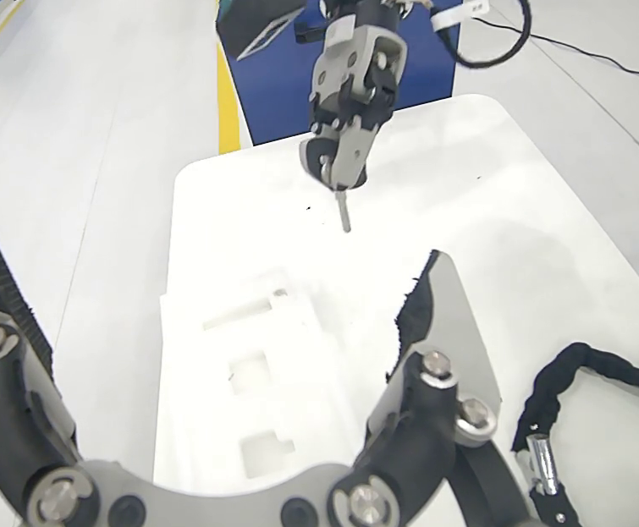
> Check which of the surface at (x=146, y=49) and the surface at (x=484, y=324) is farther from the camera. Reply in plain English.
Seen from the camera, of the surface at (x=146, y=49) and the surface at (x=484, y=324) the further one is the surface at (x=146, y=49).
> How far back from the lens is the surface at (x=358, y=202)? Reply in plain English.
The distance between the lens and the surface at (x=358, y=202) is 0.670m.
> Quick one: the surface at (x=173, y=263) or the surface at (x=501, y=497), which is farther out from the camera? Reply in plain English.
Measured from the camera, the farther of the surface at (x=501, y=497) and the surface at (x=173, y=263) is the surface at (x=173, y=263).
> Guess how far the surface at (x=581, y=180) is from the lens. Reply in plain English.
The depth of the surface at (x=581, y=180) is 1.435m.
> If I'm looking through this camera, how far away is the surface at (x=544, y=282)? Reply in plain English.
The camera sees the surface at (x=544, y=282) at a depth of 0.563m.
